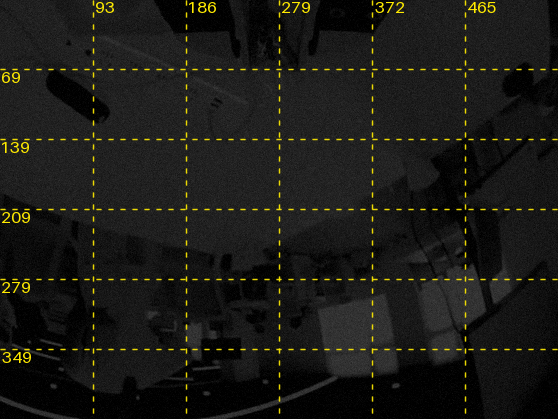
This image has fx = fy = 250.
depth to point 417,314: 3.84 metres
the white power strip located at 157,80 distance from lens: 0.27 metres
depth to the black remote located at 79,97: 0.24 metres
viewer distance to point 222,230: 0.75 metres
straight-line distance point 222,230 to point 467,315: 4.46 metres
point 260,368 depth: 5.88 metres
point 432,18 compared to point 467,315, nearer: point 432,18
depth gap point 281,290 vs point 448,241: 1.78 metres
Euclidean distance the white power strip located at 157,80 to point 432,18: 0.38 metres
